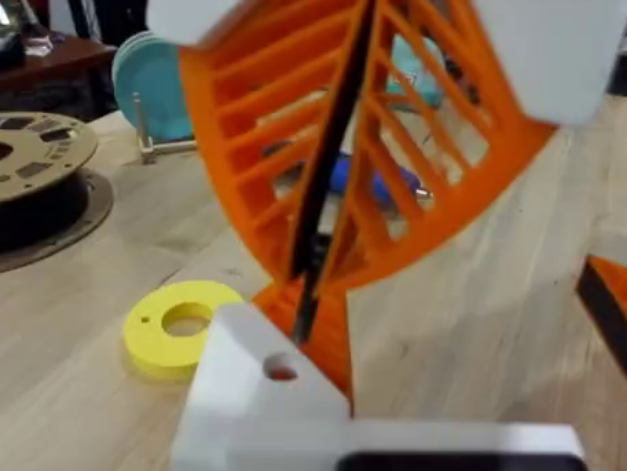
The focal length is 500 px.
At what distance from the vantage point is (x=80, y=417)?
0.33m

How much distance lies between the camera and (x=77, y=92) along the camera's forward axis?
3.02 m

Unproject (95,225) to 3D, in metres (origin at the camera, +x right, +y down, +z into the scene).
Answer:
(-0.210, -0.010, 0.501)

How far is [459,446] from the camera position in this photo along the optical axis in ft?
0.26

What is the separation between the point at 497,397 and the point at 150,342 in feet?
0.80

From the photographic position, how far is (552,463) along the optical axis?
0.291ft

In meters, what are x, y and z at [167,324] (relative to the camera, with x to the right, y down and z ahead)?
(-0.110, 0.067, 0.385)

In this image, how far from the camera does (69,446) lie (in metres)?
0.31

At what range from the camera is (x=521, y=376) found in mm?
348

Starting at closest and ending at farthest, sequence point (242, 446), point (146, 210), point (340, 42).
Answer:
point (242, 446)
point (340, 42)
point (146, 210)

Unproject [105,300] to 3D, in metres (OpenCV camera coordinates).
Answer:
(-0.168, 0.053, 0.417)

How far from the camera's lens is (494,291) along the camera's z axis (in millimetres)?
423

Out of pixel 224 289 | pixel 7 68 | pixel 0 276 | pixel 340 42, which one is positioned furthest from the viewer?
pixel 7 68

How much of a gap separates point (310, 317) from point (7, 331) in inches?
13.99

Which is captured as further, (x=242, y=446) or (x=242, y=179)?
(x=242, y=179)

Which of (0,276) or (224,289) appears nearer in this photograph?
(224,289)

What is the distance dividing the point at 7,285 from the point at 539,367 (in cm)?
43.0

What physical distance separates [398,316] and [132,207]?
30.2cm

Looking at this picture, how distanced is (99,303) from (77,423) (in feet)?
0.37

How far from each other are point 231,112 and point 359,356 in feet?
0.89

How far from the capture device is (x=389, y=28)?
115 mm

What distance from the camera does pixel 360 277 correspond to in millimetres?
127
